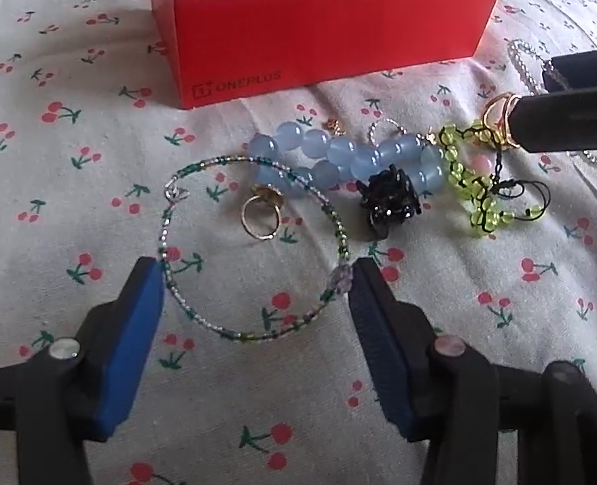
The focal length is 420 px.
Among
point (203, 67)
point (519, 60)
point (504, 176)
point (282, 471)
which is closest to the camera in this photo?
point (282, 471)

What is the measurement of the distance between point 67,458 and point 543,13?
1.217 ft

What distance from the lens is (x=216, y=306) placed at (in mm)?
133

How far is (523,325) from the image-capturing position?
0.14 metres

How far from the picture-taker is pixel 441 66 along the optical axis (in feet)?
0.68

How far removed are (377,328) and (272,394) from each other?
0.142 feet

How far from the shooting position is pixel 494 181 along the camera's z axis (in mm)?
172

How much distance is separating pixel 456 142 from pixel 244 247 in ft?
0.36

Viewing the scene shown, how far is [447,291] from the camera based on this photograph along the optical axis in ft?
0.48

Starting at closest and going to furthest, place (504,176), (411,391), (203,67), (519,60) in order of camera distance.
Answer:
(411,391), (203,67), (504,176), (519,60)

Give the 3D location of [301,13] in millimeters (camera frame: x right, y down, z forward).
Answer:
(3, -90, 149)

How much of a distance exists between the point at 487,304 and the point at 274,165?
0.320 ft

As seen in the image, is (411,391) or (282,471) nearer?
(411,391)

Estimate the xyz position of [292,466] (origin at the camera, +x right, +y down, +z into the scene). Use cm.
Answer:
(0.0, 6.6, 11.0)

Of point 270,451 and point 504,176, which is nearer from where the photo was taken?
point 270,451

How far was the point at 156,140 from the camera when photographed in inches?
6.19

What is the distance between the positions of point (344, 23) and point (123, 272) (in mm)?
135

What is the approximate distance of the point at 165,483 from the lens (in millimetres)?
104

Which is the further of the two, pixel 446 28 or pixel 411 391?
pixel 446 28

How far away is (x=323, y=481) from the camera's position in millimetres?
108

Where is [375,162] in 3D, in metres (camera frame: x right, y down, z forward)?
(0.030, -0.031, 0.159)

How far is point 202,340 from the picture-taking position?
0.13 m

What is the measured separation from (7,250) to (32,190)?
0.088ft
